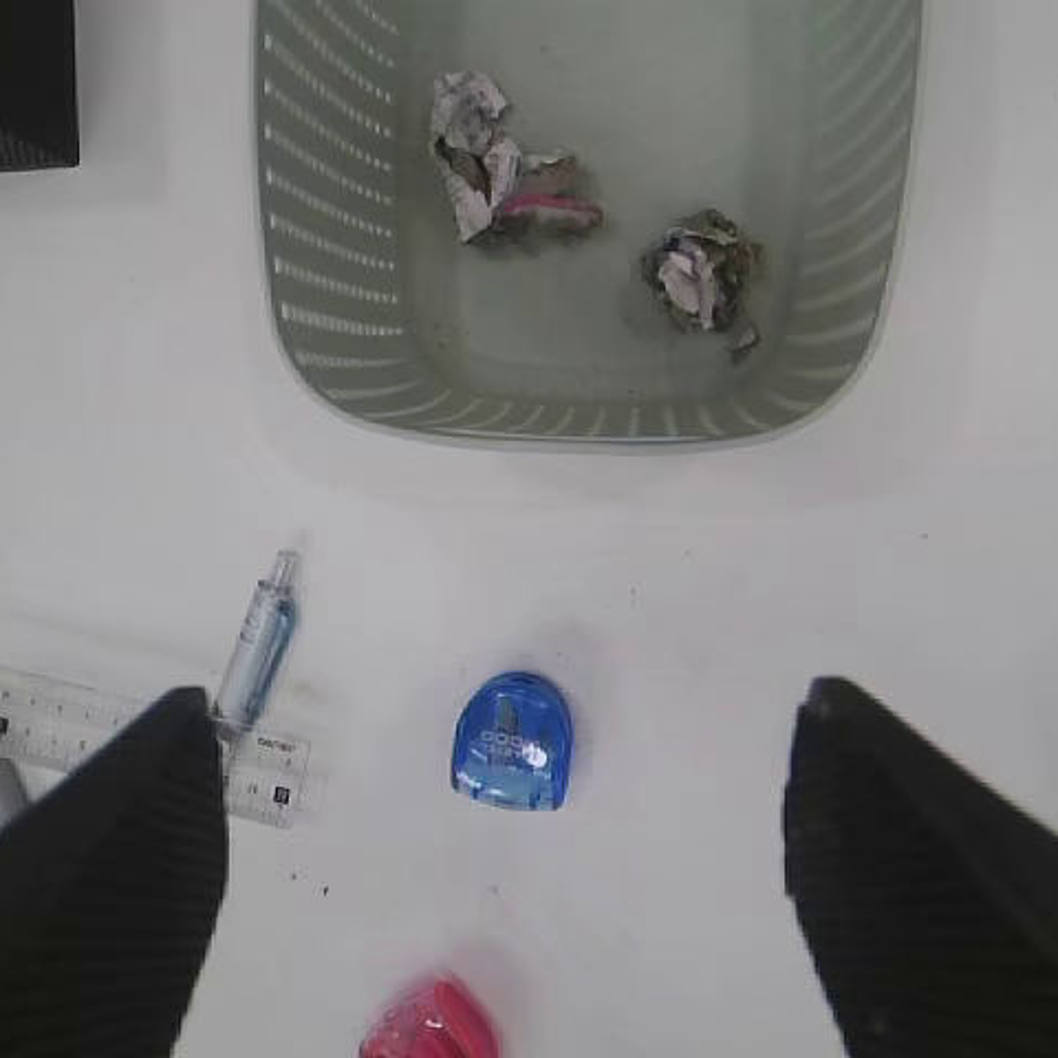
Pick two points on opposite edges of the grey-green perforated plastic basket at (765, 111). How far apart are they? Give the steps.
Real size ≈ 15.3 cm
Edges: (263, 222), (898, 222)
Apparent size = 898 - 263 = 635 px
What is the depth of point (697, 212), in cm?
33.7
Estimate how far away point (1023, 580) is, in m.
0.33
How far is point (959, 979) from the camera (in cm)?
8.0
